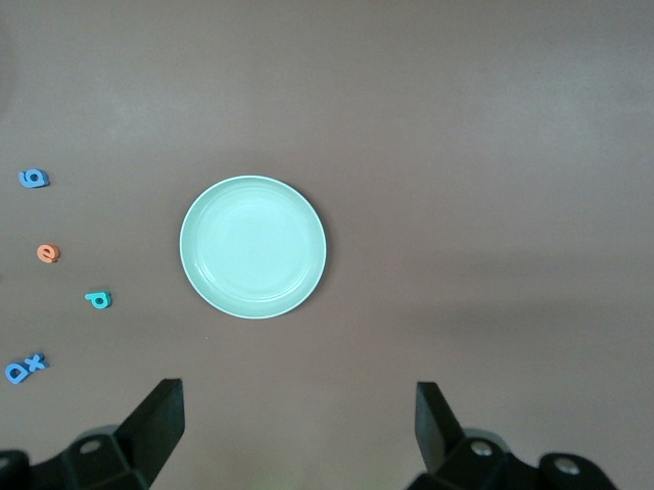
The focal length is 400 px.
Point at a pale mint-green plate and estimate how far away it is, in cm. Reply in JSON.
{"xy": [252, 244], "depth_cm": 55.5}
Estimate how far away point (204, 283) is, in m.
0.558
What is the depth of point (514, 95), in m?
0.517
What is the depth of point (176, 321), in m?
0.585
